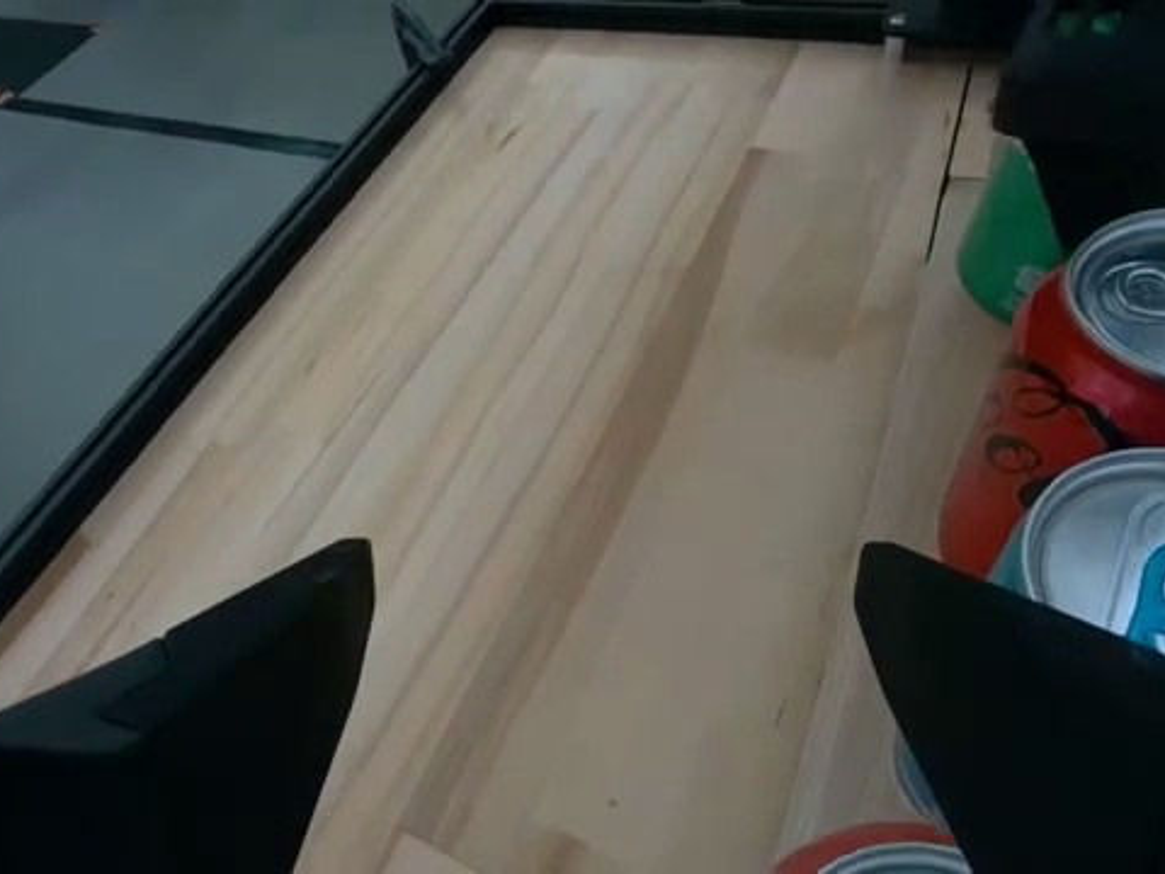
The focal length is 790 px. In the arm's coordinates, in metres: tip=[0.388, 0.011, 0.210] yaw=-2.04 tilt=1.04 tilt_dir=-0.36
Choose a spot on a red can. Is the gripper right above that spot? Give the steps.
Red can: pixel (1163, 355)
Going straight down, the gripper lands: below the image
Offset right in the image ≈ 0.112 m
Offset up in the image ≈ 0.062 m
Image right, in the arm's axes = (cos(yaw), sin(yaw)) = (cos(-2.04), sin(-2.04)) = (-0.452, -0.892)
Image up, in the arm's axes = (-sin(yaw), cos(yaw)) = (0.892, -0.452)
Move = offset right * image right + offset up * image up = 0.112 * (-0.452, -0.892) + 0.062 * (0.892, -0.452) = (0.005, -0.128) m
Goal = tip + move = (0.388, 0.011) + (0.005, -0.128) = (0.393, -0.117) m
Length of the move = sqrt(0.005^2 + (-0.128)^2) = 0.128 m
Lined up (within 0.02 m)? 0.128 >= 0.02, so no
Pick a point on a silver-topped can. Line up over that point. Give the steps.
Silver-topped can: pixel (1163, 545)
Going straight down, the gripper lands: below the image
Offset right in the image ≈ 0.088 m
Offset up in the image ≈ 0.015 m
Image right, in the arm's axes = (cos(yaw), sin(yaw)) = (cos(-2.04), sin(-2.04)) = (-0.452, -0.892)
Image up, in the arm's axes = (-sin(yaw), cos(yaw)) = (0.892, -0.452)
Move = offset right * image right + offset up * image up = 0.088 * (-0.452, -0.892) + 0.015 * (0.892, -0.452) = (-0.026, -0.085) m
Goal = tip + move = (0.388, 0.011) + (-0.026, -0.085) = (0.362, -0.074) m
Length of the move = sqrt((-0.026)^2 + (-0.085)^2) = 0.089 m
Lined up before the move (within 0.02 m)? 0.089 >= 0.02, so no
